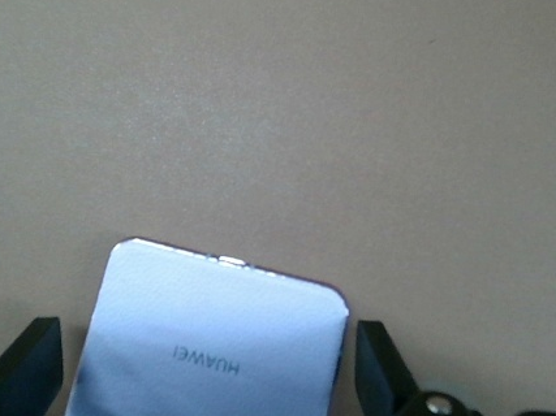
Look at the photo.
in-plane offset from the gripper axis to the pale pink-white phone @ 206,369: Left 0.001 m, down 0.005 m
